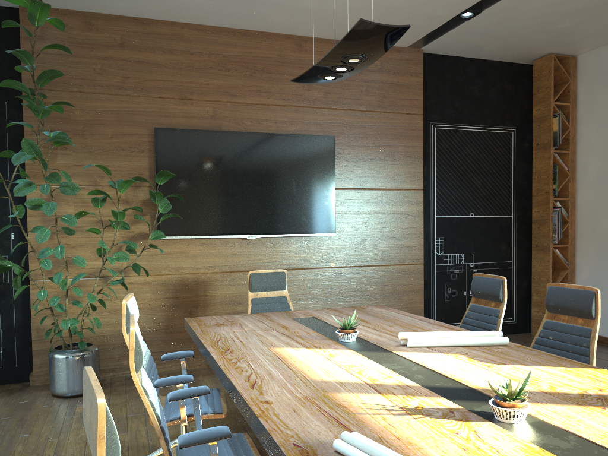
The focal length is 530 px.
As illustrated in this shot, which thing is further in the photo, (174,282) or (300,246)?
(300,246)

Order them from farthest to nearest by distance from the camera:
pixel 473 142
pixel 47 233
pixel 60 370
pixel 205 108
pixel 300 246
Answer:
pixel 473 142, pixel 300 246, pixel 205 108, pixel 60 370, pixel 47 233

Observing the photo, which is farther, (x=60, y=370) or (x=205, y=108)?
(x=205, y=108)

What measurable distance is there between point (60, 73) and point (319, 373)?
10.0 feet

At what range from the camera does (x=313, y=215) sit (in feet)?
19.9

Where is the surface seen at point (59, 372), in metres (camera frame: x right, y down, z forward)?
(-2.21, 1.09, 4.75)

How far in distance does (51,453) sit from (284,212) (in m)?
3.34

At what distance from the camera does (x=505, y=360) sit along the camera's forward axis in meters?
2.82

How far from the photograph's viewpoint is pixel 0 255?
519 cm

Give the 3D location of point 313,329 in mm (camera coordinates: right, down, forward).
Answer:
(70, 552, 3771)

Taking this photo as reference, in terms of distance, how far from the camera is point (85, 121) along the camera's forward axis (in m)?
5.30

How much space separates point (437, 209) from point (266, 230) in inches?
92.8

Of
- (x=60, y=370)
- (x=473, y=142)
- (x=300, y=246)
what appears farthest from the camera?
(x=473, y=142)

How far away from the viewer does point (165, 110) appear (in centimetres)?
555

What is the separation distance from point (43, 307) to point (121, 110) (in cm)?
214

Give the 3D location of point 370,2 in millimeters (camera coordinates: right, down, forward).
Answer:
(648, -2445, 5151)

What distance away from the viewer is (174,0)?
503 centimetres

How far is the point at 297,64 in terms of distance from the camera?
6011 mm

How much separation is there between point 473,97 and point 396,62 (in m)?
1.24

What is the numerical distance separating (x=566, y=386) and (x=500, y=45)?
209 inches

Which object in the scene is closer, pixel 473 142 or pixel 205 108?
pixel 205 108

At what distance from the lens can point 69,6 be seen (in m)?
5.15

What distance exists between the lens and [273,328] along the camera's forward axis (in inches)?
149
